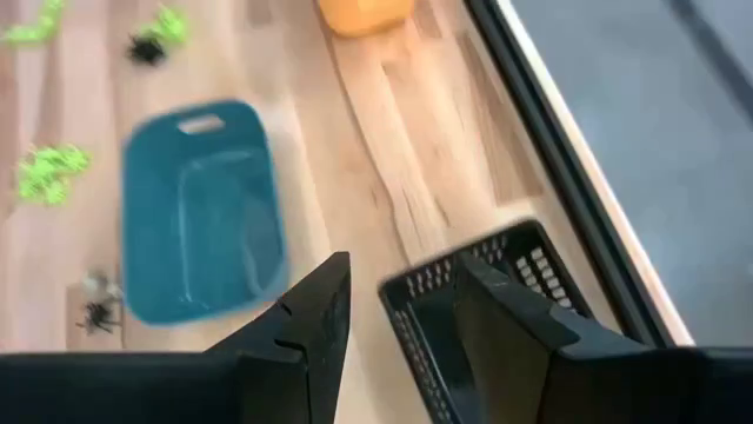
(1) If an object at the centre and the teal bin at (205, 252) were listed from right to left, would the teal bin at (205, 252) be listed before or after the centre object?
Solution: after
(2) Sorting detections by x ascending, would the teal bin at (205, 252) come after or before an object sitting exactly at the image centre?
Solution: before
